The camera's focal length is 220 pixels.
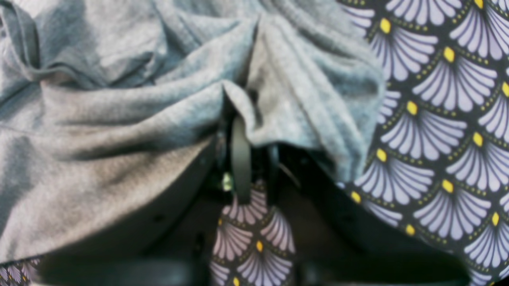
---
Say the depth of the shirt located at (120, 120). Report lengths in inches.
4.7
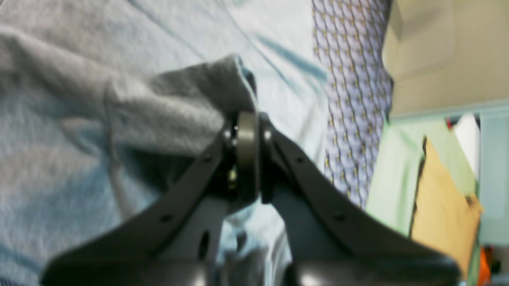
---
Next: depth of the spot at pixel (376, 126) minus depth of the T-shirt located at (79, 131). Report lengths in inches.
9.6
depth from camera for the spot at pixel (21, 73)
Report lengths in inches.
5.4
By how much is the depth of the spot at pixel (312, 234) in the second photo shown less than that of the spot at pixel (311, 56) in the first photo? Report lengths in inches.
1.0
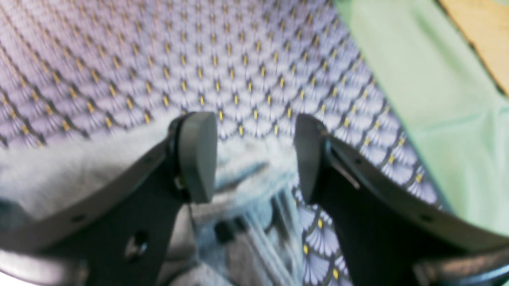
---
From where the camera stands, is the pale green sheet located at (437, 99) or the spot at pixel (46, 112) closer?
spot at pixel (46, 112)
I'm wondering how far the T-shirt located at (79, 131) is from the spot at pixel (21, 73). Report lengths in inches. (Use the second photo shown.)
2.0
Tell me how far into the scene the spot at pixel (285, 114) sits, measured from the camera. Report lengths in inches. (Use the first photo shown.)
3.5
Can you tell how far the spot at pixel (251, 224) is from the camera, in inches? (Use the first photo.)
5.1
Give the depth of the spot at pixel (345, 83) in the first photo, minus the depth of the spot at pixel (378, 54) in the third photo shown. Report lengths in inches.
-8.1
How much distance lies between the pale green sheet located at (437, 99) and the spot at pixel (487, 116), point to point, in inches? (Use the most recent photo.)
2.7
